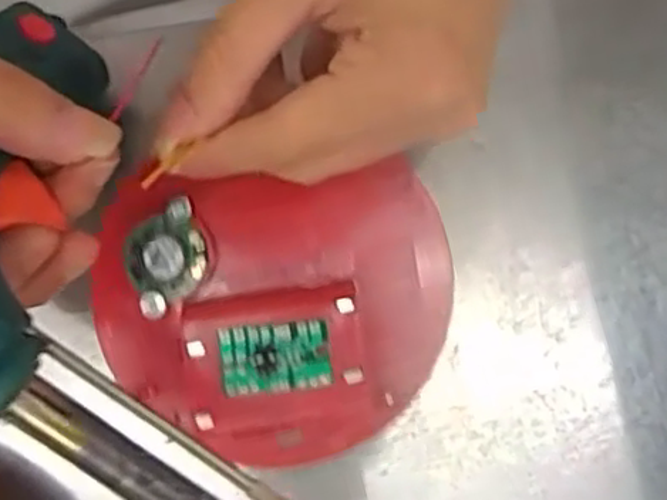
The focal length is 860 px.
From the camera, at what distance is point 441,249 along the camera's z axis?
30.2cm

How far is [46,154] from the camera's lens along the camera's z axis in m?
0.232

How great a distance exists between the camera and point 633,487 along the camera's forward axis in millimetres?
555

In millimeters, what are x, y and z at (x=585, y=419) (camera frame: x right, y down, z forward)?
(173, 117, 589)

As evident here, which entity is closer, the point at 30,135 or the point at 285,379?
the point at 30,135

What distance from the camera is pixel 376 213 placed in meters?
0.310

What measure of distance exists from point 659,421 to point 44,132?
45.4 cm

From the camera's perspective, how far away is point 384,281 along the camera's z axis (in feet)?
1.011

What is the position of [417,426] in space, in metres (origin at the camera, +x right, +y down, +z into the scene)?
(0.030, 0.063, 0.307)

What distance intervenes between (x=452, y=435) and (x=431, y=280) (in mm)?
56

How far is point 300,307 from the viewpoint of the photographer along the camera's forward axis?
288 millimetres

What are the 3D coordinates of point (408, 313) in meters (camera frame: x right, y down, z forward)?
(0.027, 0.022, 0.305)

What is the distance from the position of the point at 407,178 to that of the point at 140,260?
9.8 cm

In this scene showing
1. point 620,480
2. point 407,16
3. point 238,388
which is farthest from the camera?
point 620,480

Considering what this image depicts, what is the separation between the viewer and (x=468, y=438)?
305 millimetres

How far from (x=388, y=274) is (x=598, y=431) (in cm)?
33.8

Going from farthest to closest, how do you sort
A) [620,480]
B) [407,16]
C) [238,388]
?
[620,480]
[238,388]
[407,16]

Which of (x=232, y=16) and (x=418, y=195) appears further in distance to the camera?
(x=418, y=195)

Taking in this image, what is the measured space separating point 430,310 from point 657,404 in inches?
12.49

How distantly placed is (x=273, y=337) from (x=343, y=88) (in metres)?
0.099

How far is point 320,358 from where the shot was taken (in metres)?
0.286

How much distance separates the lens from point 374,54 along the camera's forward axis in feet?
0.717

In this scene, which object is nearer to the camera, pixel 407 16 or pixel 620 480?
pixel 407 16
